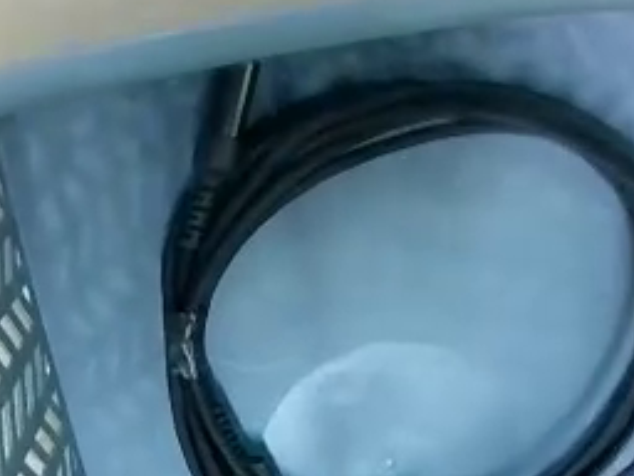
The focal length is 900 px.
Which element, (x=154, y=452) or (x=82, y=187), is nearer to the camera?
(x=82, y=187)

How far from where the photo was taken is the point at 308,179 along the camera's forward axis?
0.805ft

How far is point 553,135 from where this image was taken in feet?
0.818

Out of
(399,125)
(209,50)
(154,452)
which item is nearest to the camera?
(209,50)

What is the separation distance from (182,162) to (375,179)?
56 millimetres

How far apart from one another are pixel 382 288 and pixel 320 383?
0.118 ft

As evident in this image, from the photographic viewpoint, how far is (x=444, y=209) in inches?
10.38

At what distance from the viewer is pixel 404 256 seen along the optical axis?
0.876 feet

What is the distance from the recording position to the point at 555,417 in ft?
0.950

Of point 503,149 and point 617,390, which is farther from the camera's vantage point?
point 617,390

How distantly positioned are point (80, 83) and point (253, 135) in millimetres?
125

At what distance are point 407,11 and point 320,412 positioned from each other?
0.579 feet

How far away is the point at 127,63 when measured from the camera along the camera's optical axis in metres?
0.125

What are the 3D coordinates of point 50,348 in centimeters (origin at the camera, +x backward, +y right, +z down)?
(-26.2, -8.1, 3.3)

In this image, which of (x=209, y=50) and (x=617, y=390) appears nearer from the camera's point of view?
(x=209, y=50)

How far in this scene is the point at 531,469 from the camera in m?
0.295

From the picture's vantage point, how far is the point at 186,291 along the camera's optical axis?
252 millimetres

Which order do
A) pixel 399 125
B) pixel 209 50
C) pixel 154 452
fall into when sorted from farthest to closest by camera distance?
pixel 154 452
pixel 399 125
pixel 209 50

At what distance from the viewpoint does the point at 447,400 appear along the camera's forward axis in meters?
0.283

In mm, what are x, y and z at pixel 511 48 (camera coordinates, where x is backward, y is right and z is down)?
(-251, 56, -55)

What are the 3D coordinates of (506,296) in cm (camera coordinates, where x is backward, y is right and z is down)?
(-27.4, 5.9, 1.7)

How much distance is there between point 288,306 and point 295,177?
4.4cm

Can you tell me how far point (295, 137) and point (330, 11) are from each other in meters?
0.118
